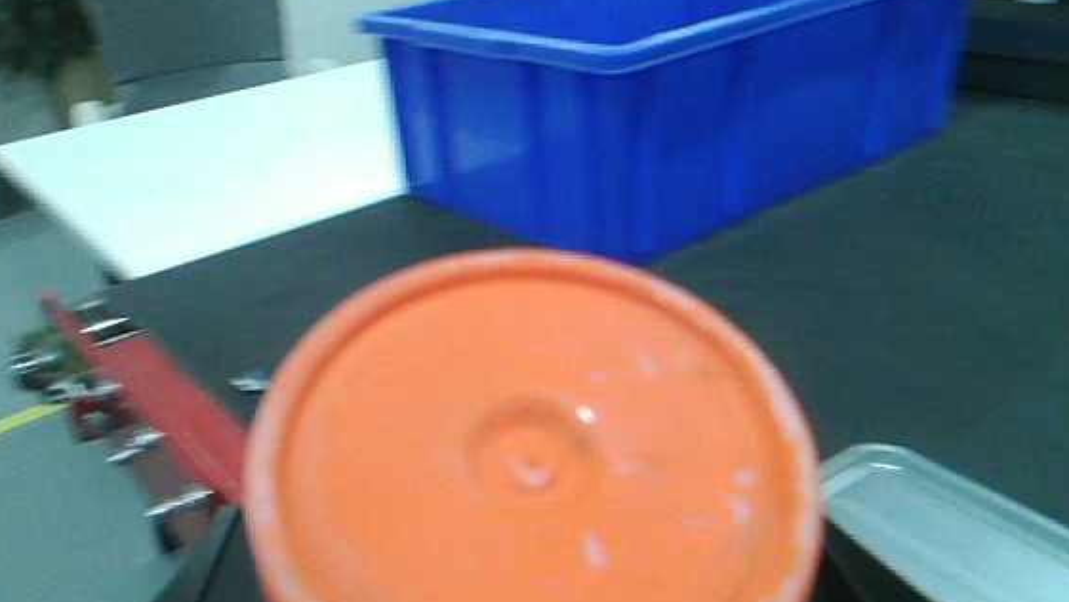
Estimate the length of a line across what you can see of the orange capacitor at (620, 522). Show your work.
Physical size ≈ 4.8 cm
Opposite edges: (248, 522), (822, 522)
Apparent size = 822 - 248 = 574 px
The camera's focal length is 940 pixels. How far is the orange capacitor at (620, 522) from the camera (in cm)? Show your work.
Distance from the camera = focal length * physical size / apparent size = 940 * 4.8 / 574 = 7.9 cm
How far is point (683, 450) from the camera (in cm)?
8.5
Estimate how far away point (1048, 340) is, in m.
0.585
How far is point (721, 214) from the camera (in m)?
0.789
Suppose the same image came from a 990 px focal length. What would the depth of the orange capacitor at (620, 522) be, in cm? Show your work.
Distance from the camera = focal length * physical size / apparent size = 990 * 4.8 / 574 = 8.3 cm
